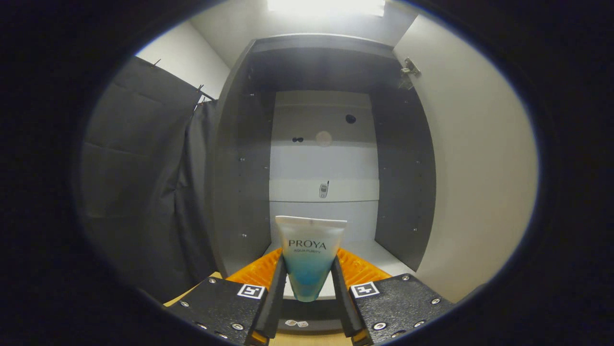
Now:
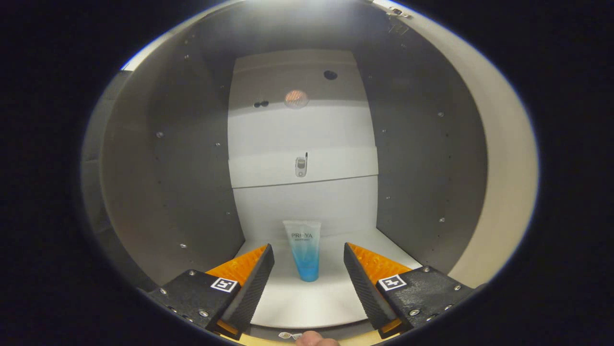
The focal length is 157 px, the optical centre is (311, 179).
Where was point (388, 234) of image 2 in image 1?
[382, 244]
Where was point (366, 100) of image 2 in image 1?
[375, 142]
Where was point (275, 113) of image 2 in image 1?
[307, 148]
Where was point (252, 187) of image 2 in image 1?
[286, 201]
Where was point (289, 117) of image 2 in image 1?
[318, 153]
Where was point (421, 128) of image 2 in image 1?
[407, 169]
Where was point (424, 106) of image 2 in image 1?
[411, 155]
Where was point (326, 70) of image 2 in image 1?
[347, 114]
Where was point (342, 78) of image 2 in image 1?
[359, 122]
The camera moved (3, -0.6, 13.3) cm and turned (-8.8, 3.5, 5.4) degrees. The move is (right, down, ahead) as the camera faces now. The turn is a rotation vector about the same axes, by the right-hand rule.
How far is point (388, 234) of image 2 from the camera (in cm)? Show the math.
In image 1: (382, 244)
Lens distortion: too large to triangulate
Depth ~ 31.3 cm
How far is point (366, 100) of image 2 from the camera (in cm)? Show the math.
In image 1: (375, 142)
Lens distortion: too large to triangulate
Depth ~ 33.6 cm
